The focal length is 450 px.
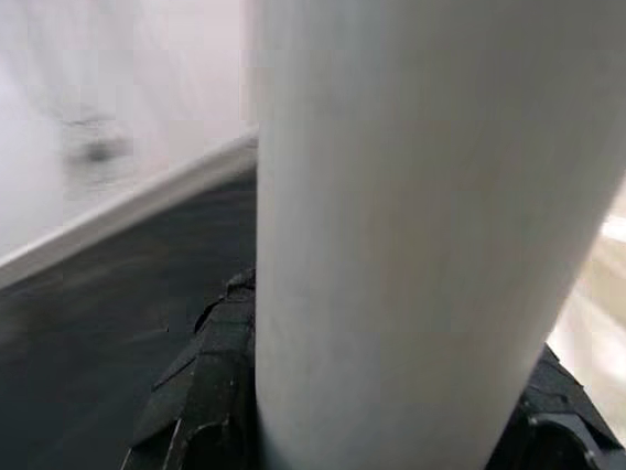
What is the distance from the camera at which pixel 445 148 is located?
0.161ft

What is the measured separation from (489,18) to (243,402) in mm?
53

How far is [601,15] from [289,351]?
4.9cm

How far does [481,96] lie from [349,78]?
1.4 centimetres

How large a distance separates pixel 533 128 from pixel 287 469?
0.052m

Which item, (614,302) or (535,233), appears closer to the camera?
(535,233)

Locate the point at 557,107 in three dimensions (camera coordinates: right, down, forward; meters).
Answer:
(0.026, -0.014, 0.048)

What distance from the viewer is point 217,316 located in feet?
0.246

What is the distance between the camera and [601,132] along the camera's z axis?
1.98 inches

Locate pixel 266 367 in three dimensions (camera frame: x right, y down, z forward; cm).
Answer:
(-0.6, 1.7, 5.8)

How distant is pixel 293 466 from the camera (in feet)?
0.196

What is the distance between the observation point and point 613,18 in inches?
1.77

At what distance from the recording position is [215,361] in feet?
0.214

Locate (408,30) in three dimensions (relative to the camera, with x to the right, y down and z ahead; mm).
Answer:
(10, -21, 46)

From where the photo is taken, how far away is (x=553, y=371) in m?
0.068

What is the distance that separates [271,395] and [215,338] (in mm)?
16

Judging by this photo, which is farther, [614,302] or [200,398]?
[614,302]

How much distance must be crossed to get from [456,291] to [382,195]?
0.015 meters

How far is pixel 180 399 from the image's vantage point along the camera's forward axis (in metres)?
0.060

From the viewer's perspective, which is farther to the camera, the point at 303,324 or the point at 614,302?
the point at 614,302

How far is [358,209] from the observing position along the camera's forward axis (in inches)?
2.05
